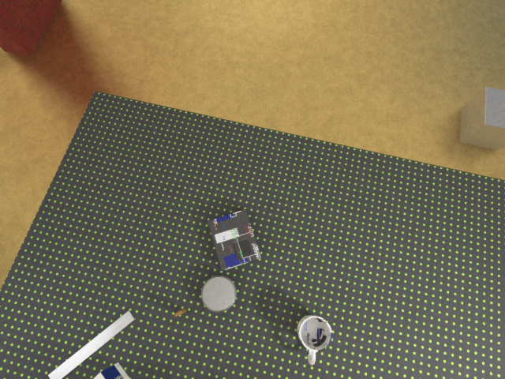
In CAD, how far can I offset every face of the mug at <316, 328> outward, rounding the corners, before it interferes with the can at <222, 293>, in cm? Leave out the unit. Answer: 15.9
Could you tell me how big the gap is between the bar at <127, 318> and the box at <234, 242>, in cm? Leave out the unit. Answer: 24.1
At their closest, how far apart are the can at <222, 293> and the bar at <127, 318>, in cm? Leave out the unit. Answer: 17.3
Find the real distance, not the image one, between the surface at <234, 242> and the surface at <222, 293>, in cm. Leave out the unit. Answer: 12.7
